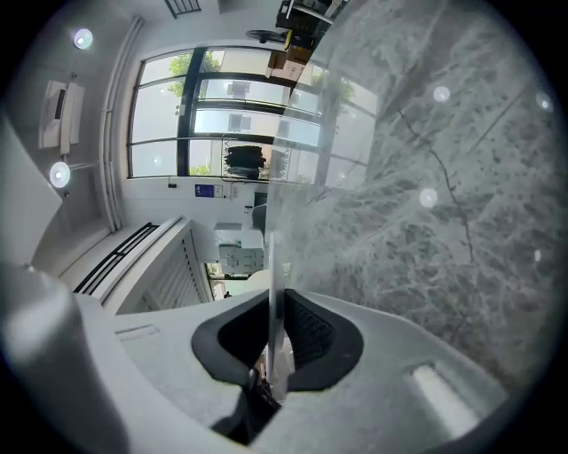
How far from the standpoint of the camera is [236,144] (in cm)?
282.6

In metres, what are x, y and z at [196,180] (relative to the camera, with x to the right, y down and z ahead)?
(-1.991, -1.039, 2.765)

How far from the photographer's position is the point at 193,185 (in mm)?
2801

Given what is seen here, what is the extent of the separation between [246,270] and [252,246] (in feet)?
2.72

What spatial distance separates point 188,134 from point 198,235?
2.61 m

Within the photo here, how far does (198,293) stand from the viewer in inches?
158.13

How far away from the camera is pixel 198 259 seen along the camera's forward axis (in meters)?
3.62

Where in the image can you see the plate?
[272,267]

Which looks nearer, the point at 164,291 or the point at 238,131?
the point at 164,291

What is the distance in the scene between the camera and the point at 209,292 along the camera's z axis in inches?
170.54

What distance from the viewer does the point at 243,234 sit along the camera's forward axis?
308.1cm

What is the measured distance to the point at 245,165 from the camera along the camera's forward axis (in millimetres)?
2572

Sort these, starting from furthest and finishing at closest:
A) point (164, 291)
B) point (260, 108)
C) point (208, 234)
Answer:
1. point (208, 234)
2. point (260, 108)
3. point (164, 291)

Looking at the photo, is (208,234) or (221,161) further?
(208,234)

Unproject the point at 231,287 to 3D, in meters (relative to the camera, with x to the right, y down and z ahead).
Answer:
(-1.892, 2.378, 4.613)

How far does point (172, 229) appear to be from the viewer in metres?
2.55

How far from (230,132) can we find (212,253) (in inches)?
128.03

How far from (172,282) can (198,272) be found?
1.17 metres
